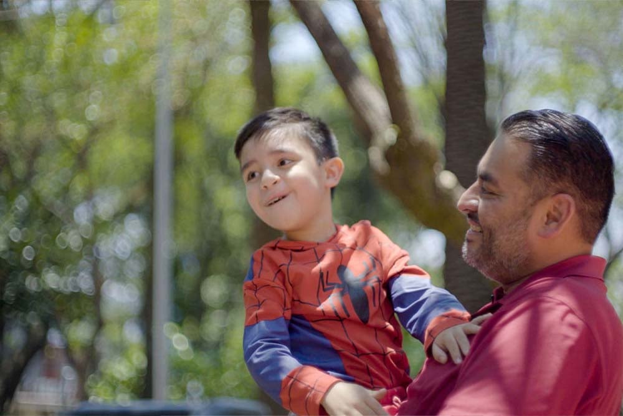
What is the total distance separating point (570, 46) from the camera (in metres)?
15.8

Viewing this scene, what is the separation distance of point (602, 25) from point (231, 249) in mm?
14464

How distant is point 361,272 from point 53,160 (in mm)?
15550

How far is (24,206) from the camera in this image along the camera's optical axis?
1558 cm

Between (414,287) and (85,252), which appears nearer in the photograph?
(414,287)

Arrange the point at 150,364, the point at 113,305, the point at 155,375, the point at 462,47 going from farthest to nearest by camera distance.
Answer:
1. the point at 113,305
2. the point at 150,364
3. the point at 155,375
4. the point at 462,47

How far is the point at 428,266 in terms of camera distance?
22.7 meters

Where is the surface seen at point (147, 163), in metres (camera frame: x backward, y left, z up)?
(-22.75, 4.08, 1.12)

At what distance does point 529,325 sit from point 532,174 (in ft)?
1.26

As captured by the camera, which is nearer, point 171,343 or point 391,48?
point 391,48

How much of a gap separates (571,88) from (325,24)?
11.4 meters

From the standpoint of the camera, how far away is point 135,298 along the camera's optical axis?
2552cm

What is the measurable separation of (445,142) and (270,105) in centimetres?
308

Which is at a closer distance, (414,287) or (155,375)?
(414,287)

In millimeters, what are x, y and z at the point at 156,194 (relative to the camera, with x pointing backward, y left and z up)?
(-19922, 3385, 285)

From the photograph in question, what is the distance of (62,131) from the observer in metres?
17.2

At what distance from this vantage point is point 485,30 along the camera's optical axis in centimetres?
512

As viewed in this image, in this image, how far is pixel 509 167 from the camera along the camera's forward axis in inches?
84.9

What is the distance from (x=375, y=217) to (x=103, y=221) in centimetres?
758

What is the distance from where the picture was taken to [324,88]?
25328 millimetres

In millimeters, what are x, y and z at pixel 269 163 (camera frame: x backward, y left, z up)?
(-2799, 129, 135)

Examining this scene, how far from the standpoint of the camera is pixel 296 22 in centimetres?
1761

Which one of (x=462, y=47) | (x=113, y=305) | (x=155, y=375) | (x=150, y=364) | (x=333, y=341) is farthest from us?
(x=113, y=305)
